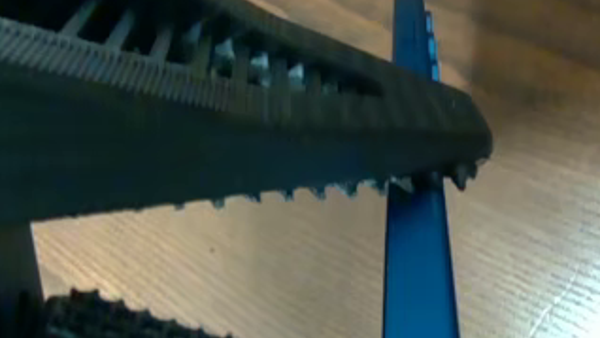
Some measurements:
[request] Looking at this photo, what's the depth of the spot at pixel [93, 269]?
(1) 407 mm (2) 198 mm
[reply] 1
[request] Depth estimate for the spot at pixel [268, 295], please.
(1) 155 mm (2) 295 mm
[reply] 2
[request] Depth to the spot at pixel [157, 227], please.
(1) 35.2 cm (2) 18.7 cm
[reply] 1
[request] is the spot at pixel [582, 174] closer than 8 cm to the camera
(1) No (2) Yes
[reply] 1
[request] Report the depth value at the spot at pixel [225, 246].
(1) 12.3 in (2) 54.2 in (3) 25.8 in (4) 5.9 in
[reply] 1
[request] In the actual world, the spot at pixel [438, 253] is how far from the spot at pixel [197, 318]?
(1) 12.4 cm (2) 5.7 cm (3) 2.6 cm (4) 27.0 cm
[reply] 4
